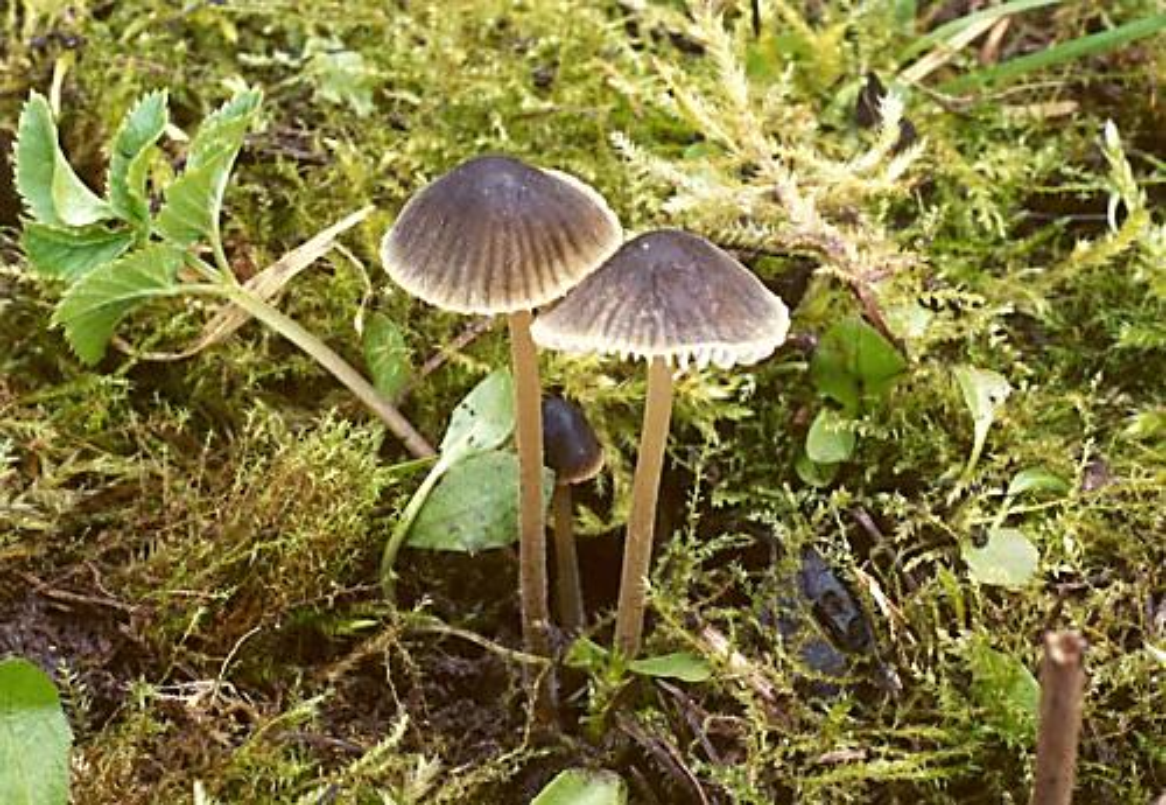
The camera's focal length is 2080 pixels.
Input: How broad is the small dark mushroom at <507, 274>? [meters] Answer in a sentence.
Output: The small dark mushroom at <507, 274> is approximately 0.022 m in width.
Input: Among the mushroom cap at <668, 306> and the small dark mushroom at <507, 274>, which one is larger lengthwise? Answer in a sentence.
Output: Physically, out of the small dark mushroom at <507, 274> and the mushroom cap at <668, 306>, the larger is the small dark mushroom.
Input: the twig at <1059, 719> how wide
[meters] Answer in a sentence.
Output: The physical width of the twig at <1059, 719> comes out to 0.003 m.
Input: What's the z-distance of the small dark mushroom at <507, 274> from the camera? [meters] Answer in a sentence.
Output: The estimated depth of the small dark mushroom at <507, 274> from the camera is 0.209 m.
